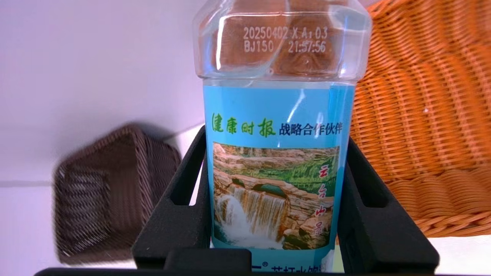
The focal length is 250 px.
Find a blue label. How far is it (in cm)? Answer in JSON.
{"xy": [278, 128], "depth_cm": 7.8}
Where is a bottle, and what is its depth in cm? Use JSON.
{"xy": [282, 48], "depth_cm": 7.6}
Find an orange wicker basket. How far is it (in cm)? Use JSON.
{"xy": [422, 125], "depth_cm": 25.8}
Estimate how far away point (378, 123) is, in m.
0.280
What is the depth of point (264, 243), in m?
0.088
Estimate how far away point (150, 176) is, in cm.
35.2
